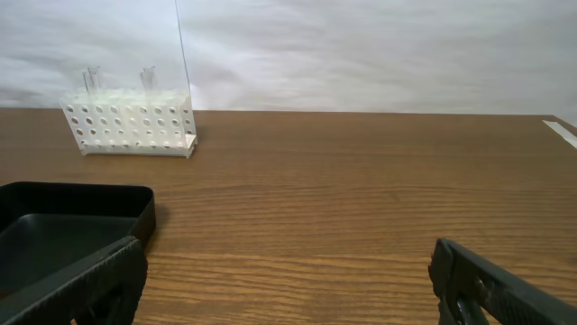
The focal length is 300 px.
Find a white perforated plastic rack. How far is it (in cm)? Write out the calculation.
Pixel: (124, 121)
Edge pixels: (67, 119), (194, 122)
Apparent size = √((194 - 67)² + (122 - 119)²) = 127 px
Physical size ≈ 18.9 cm
Depth = focal length × physical size / apparent size = 300 × 18.9 / 127 = 44.6 cm
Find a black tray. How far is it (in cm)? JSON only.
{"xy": [63, 219], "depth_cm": 34.3}
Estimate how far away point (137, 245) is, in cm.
9.2
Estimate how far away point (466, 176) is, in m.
0.424
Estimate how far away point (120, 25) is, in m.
0.536
